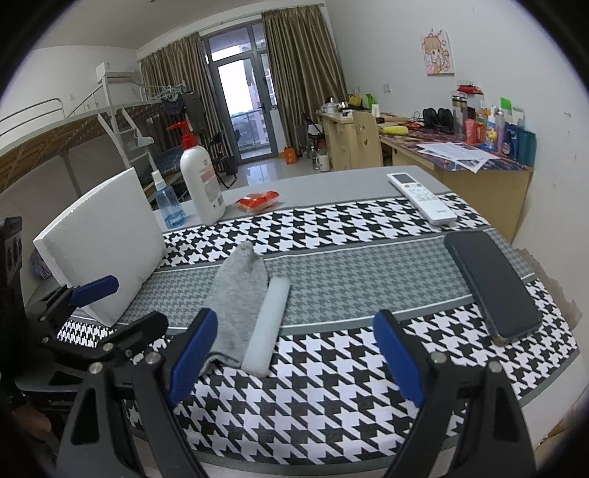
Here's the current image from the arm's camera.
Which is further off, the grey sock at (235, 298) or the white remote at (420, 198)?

the white remote

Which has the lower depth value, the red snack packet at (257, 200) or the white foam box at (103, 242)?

the white foam box

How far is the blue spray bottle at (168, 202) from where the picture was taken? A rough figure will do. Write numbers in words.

four hundred three millimetres

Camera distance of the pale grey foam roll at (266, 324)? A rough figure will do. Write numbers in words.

one hundred ninety-six millimetres

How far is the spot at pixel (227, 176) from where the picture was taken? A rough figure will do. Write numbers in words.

three thousand three hundred seventeen millimetres

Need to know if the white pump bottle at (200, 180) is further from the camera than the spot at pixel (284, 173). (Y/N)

N

